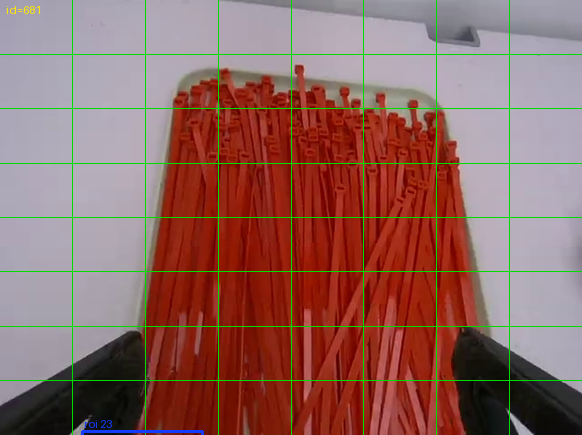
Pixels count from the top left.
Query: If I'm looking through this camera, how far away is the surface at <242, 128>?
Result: 313 mm
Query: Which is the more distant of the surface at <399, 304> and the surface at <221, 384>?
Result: the surface at <399, 304>
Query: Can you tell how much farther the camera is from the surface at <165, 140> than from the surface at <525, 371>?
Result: 232 mm
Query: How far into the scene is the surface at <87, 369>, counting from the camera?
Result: 69 mm
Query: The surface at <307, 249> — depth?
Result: 275 mm
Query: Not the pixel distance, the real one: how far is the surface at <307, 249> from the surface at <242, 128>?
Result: 124 mm
